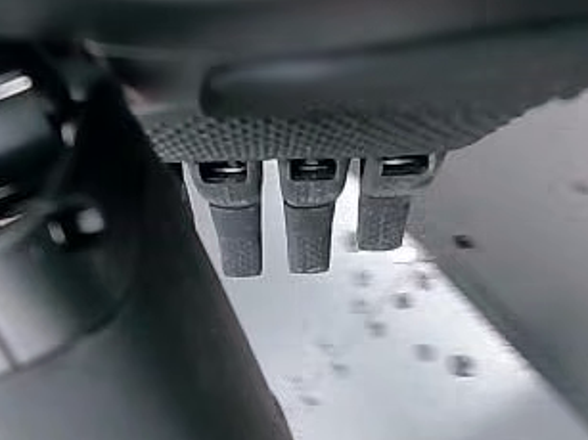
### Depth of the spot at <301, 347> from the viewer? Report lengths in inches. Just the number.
14.7

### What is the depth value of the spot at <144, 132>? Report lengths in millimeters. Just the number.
67

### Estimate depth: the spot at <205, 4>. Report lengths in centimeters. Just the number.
5.1

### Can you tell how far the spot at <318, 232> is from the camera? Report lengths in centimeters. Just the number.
15.6

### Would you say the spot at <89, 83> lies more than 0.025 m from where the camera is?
Yep

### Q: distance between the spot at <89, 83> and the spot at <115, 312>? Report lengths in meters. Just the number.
0.023

